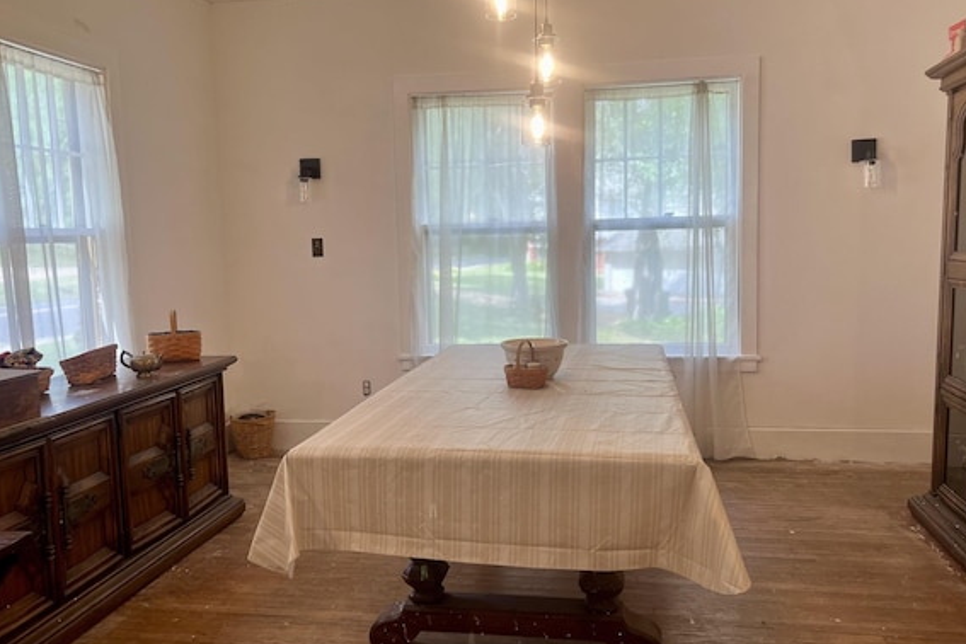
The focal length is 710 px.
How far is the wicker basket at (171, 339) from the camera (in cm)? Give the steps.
Edges: (147, 337), (201, 337)
Physical size ≈ 24.7 cm
Size in pixels = 201 - 147 = 54 px
Distance = focal length · physical size / size in pixels = 710 · 24.7 / 54 = 324.8 cm
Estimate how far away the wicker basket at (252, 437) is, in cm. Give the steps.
Edges: (252, 410), (252, 459)
Physical size ≈ 29.5 cm
Size in pixels = 459 - 410 = 49 px
Distance = focal length · physical size / size in pixels = 710 · 29.5 / 49 = 427.4 cm
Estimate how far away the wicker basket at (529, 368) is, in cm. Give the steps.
Edges: (525, 339), (525, 389)
Physical size ≈ 17.6 cm
Size in pixels = 389 - 339 = 50 px
Distance = focal length · physical size / size in pixels = 710 · 17.6 / 50 = 249.9 cm
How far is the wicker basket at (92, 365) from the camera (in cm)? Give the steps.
Edges: (60, 367), (118, 348)
Physical size ≈ 23.3 cm
Size in pixels = √((118 - 60)² + (367 - 348)²) = 61 px
Distance = focal length · physical size / size in pixels = 710 · 23.3 / 61 = 271.2 cm
